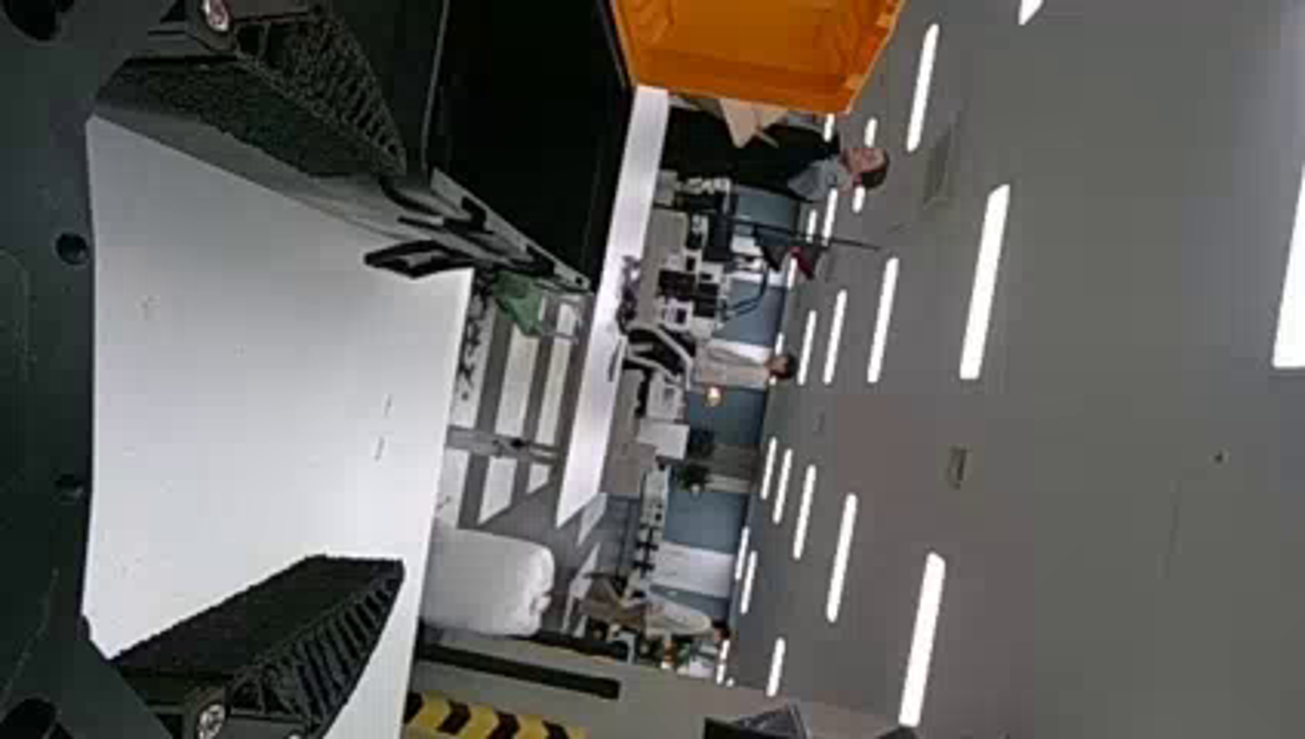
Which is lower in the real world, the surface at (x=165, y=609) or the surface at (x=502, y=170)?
The surface at (x=165, y=609)

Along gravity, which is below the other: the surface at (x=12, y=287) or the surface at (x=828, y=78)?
The surface at (x=12, y=287)

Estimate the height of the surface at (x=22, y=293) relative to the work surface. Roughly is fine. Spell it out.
Five inches

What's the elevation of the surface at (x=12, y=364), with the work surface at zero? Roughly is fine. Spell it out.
Five inches

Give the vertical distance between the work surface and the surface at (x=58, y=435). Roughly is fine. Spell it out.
Six inches

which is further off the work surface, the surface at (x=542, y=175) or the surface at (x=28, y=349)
The surface at (x=28, y=349)

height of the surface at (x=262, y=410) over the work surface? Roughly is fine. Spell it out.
Zero inches

